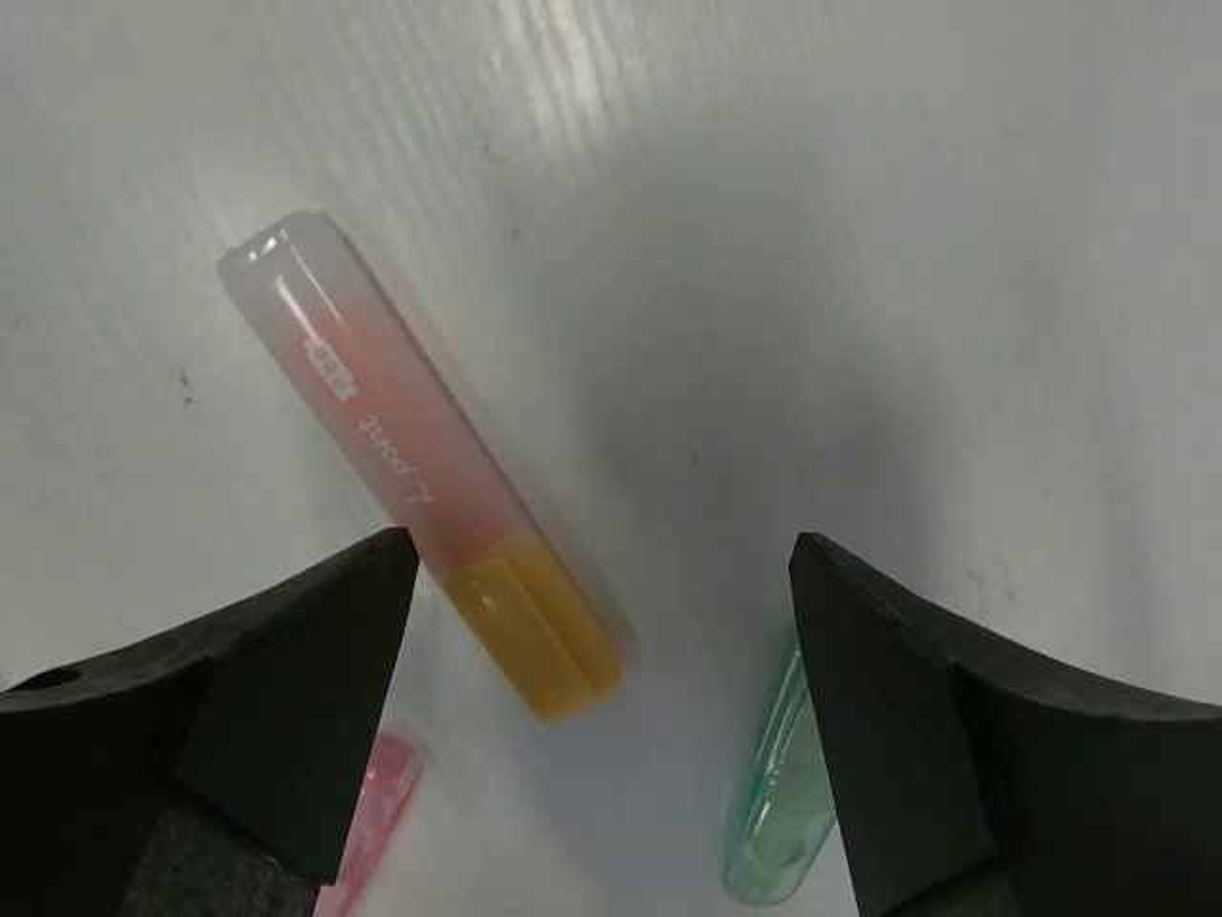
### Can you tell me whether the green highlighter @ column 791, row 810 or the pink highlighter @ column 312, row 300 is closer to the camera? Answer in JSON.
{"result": "pink highlighter"}

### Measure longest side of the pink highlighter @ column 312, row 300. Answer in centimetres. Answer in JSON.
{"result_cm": 11.7}

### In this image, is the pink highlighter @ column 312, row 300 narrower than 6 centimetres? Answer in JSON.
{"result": true}

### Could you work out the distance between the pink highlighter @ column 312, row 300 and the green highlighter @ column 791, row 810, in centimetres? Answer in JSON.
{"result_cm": 15.6}

